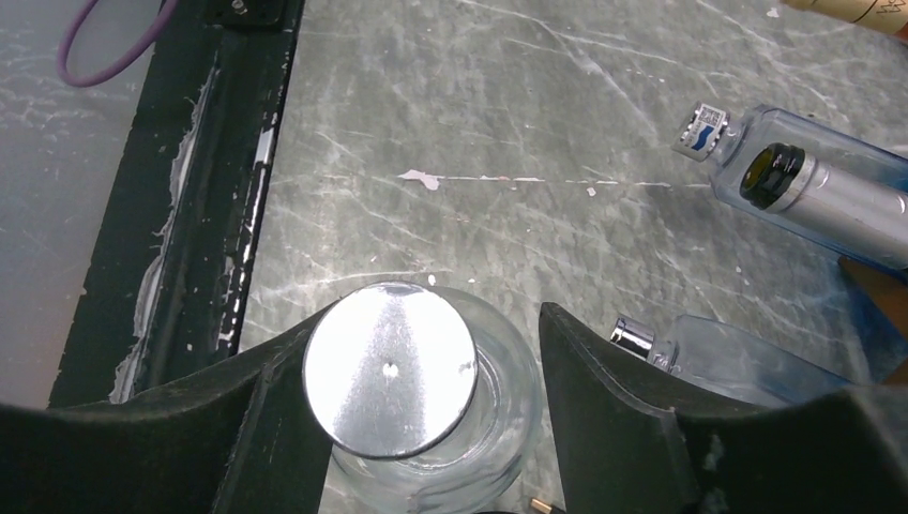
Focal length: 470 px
Q1. If the two objects were slid sideways until they lined up along the camera's line of sight, which would block the other from view, the silver cap at (x=389, y=361) or the bottle at (x=708, y=352)? Return JSON.
A1. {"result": "the silver cap"}

Q2. After the wrist spins the camera 360 degrees about its viewing axis, where does the bottle at (x=708, y=352) appear, left or right? Return JSON.
A2. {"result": "right"}

Q3. Which horizontal direction in the camera image points from the silver cap at (x=389, y=361) toward the bottle at (x=708, y=352): right or left? Return JSON.
A3. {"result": "right"}

